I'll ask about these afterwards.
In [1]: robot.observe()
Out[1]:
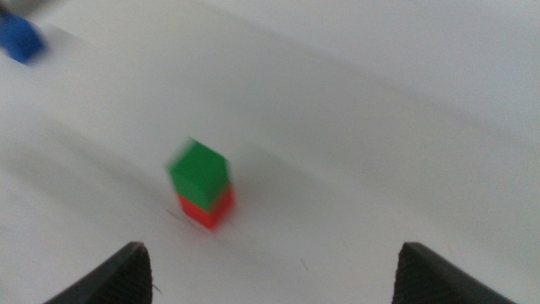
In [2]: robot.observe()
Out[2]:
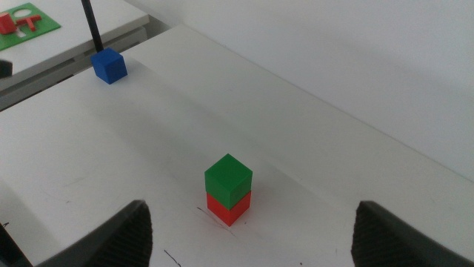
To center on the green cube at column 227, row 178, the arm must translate left.
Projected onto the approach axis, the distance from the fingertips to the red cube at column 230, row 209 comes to 33 cm.
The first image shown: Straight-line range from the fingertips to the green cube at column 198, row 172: 34 cm.
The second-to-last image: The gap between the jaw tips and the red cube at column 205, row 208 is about 36 cm.
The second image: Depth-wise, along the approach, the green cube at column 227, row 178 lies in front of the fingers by 32 cm.
